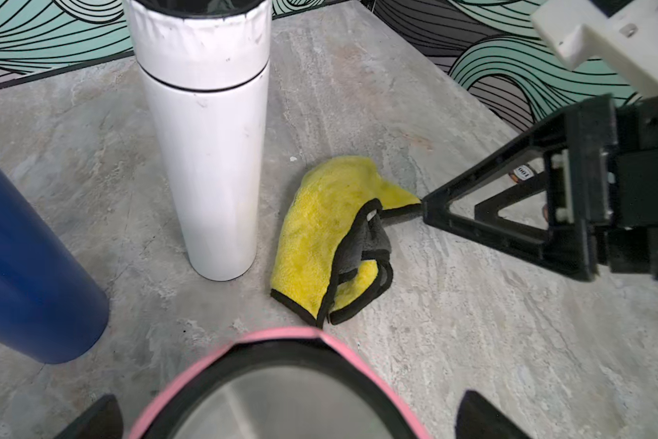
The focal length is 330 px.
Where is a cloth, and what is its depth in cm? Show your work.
Position in the image: (332, 271)
Endpoints: (284, 218), (389, 261)
Span in pixels = √((389 − 284)² + (261 − 218)²) = 113 px
Real span ≈ 10.5 cm
Distance from the camera = focal length × real span / span in pixels = 330 × 10.5 / 113 = 30.7 cm
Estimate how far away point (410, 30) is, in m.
0.61
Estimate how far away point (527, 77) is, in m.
0.50
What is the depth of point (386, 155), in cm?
42.2
